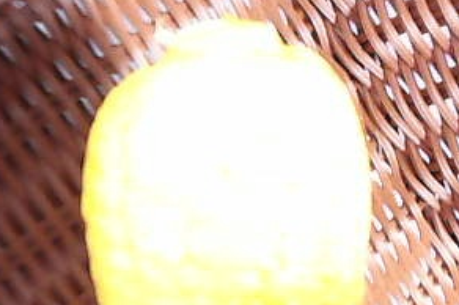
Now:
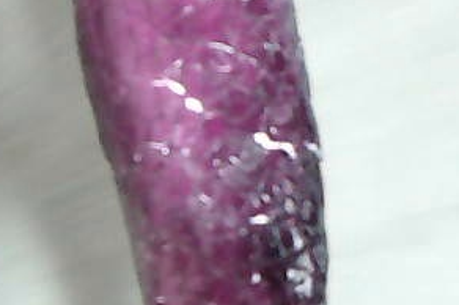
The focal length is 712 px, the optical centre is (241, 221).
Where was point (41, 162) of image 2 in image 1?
out of view
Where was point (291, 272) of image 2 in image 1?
moved
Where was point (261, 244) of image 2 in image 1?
moved
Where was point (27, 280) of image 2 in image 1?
out of view
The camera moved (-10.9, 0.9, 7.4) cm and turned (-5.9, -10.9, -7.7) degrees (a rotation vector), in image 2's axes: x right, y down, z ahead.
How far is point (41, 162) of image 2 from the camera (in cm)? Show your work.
In image 1: out of view, so can't triangulate
Depth by eye ≈ 20.2 cm
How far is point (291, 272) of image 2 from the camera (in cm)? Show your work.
In image 1: it moved, so can't triangulate
Depth by eye ≈ 10.0 cm
